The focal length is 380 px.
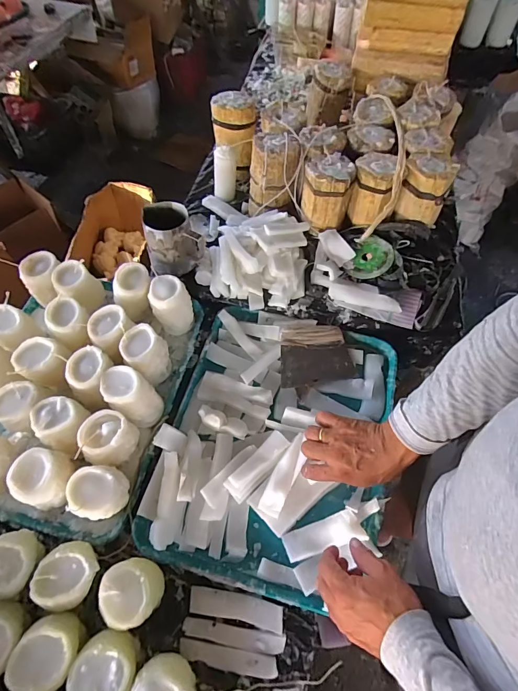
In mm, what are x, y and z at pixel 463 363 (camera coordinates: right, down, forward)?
(226, 19, 414)

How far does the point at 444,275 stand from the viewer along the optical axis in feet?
2.391

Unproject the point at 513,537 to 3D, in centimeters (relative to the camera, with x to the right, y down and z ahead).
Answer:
(16.9, 12.8, 25.0)

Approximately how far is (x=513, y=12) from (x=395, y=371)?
1.351 m

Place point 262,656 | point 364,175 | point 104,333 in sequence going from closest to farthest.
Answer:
point 262,656
point 104,333
point 364,175

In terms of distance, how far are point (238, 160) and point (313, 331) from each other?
1.437ft

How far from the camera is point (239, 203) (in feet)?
2.754

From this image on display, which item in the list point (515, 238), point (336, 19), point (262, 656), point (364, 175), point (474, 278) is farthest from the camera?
point (515, 238)

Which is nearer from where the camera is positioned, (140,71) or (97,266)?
(97,266)

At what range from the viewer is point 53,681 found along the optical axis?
424 mm

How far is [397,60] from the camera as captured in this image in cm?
84.5

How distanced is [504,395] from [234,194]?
0.668m

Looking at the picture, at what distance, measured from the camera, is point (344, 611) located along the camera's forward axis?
0.392 metres

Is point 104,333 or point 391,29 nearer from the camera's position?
point 104,333

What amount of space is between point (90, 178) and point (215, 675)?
194.3 centimetres

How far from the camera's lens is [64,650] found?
436mm

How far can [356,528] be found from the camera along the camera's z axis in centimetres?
52.4

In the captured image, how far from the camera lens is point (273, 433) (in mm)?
592

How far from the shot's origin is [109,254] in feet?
3.941

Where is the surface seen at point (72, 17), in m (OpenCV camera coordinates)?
(-0.716, -1.262, 1.448)

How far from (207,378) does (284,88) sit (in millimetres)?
911

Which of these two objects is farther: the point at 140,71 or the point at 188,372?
the point at 140,71

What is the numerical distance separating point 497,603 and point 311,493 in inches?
12.70
